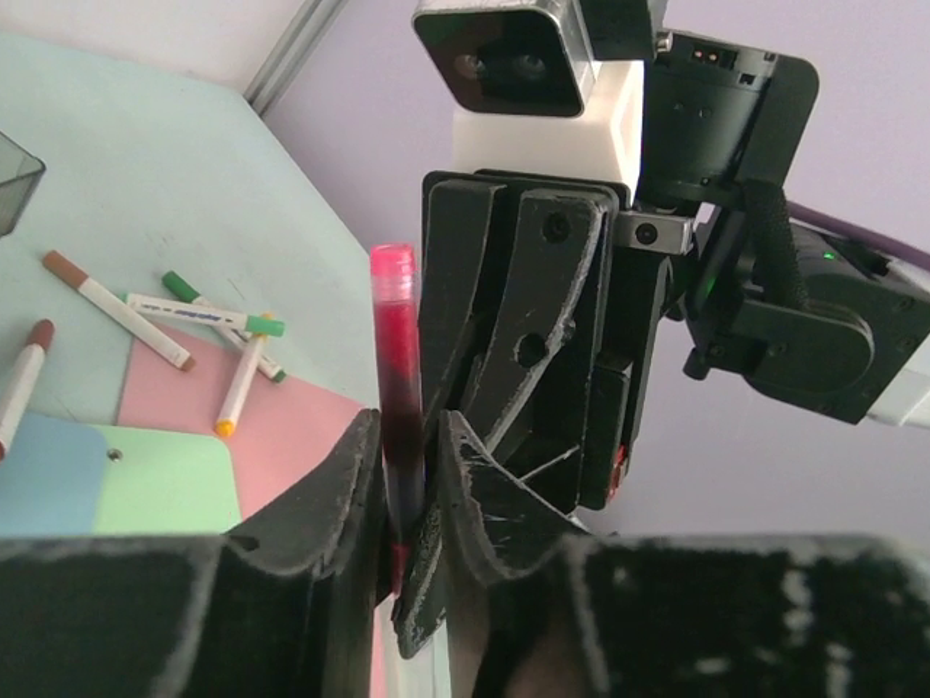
Could you work out how far sideways the hand has to go to line up with the teal-capped marker at (183, 291) (cm)? A rough figure will do. Tell me briefly. Answer: Probably 18 cm to the left.
how far the red pen at (393, 261) from gripper fingers
(Unit: cm) A rough figure will do. Answer in a sentence. Answer: The red pen at (393, 261) is 4 cm away.
After a 53 cm push forward along its pointing axis, is the end effector still shy of the teal-capped marker at (183, 291)? Answer: no
